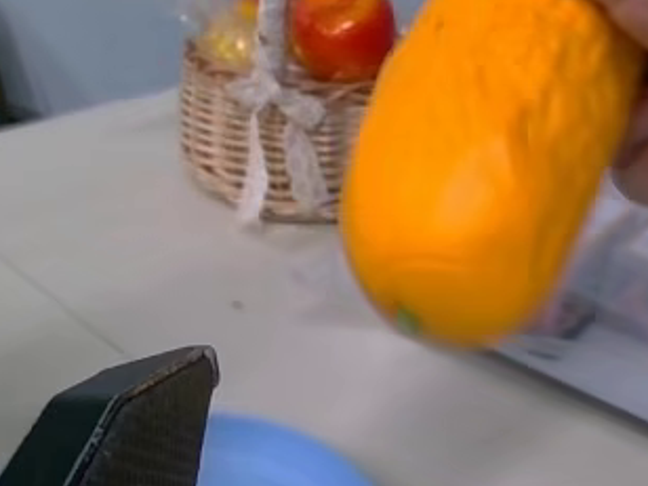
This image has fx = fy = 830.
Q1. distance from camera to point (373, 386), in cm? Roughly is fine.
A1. Its depth is about 45 centimetres.

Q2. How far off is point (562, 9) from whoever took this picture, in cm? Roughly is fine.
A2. Roughly 16 centimetres from the viewpoint.

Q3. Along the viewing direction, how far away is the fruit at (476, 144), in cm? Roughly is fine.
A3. Estimated at 14 centimetres.

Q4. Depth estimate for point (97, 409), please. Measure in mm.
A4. About 76 millimetres from the camera.

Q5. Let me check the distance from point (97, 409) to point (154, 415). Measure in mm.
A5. The distance is about 7 millimetres.

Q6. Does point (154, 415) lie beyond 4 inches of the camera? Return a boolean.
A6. false

